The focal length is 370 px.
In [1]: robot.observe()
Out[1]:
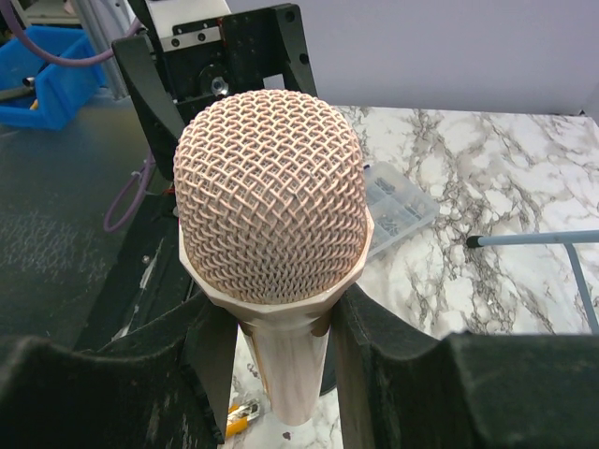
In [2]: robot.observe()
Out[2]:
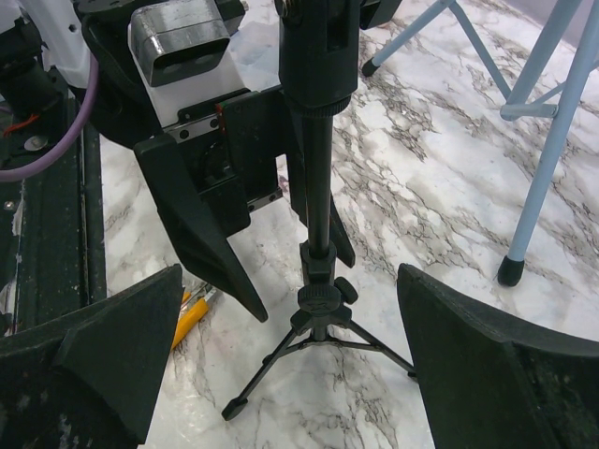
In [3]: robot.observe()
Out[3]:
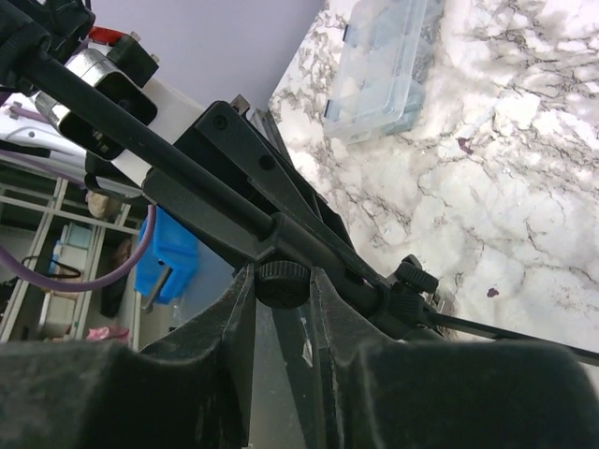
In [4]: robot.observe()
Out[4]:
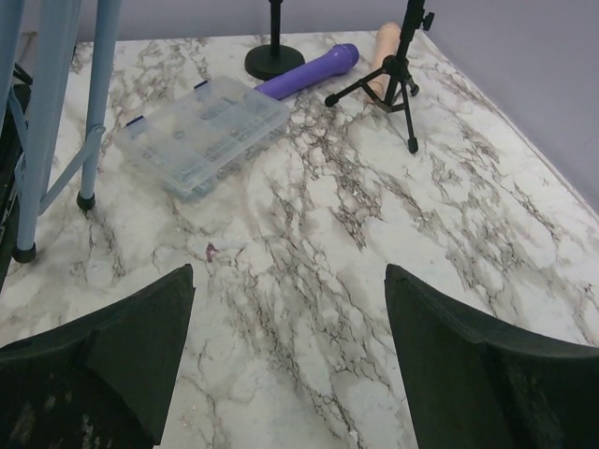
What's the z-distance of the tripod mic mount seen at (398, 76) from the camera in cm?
About 53.0 centimeters.
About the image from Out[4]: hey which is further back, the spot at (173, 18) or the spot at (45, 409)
The spot at (173, 18).
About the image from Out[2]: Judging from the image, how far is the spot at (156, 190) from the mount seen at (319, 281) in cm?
About 10.1 centimeters.
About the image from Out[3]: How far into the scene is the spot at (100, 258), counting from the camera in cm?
About 256.4 centimeters.
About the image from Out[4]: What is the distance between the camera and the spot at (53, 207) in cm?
About 43.4 centimeters.
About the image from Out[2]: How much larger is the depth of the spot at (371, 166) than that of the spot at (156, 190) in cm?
About 24.1 centimeters.
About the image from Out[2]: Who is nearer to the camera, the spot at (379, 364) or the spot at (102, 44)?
The spot at (102, 44).
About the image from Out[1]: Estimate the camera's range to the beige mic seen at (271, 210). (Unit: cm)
About 6.6 centimeters.
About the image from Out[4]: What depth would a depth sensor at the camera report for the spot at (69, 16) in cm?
About 20.2 centimeters.
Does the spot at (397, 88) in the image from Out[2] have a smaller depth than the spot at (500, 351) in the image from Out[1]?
Nope.
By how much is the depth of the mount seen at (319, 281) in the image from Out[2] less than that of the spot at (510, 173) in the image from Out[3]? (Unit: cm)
12.1 centimeters.
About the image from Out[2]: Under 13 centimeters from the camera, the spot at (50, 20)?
Nope.
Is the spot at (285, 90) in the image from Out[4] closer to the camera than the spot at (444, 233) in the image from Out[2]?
Nope.
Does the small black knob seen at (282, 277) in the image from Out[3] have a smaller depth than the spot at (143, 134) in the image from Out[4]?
Yep.
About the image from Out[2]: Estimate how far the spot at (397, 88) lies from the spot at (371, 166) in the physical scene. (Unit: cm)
About 15.9 centimeters.
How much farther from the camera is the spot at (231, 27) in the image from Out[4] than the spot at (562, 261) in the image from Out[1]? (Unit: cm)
20.9 centimeters.
